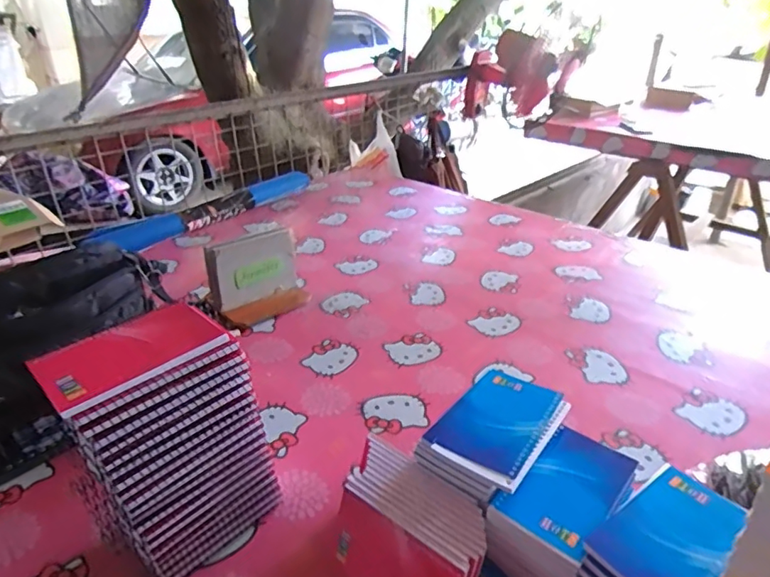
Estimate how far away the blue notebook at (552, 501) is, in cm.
47.8
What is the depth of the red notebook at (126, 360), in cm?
43.8
